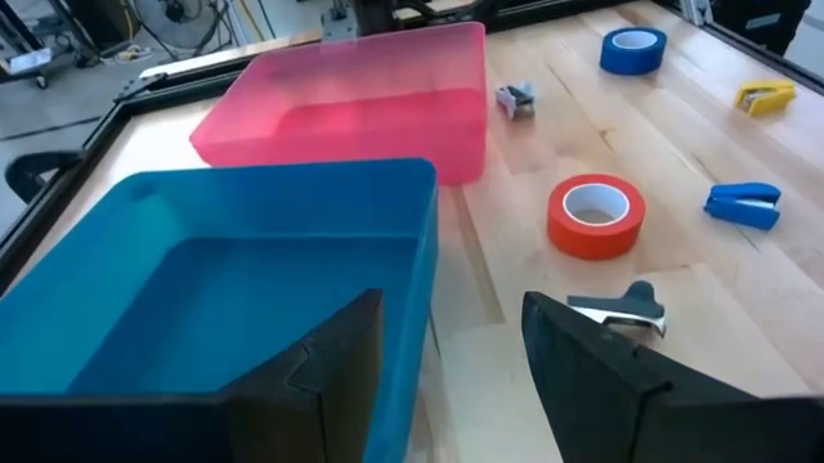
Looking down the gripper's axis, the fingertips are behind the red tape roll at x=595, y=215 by 181mm.
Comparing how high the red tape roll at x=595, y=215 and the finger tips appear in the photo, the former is higher.
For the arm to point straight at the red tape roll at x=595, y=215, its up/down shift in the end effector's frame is 30mm down.
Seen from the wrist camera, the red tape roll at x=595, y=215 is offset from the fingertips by 114mm to the right.
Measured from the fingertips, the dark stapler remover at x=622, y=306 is 157mm away.
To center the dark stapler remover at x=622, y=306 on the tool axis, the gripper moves 103mm to the right and 59mm down.
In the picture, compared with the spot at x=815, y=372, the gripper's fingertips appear higher.
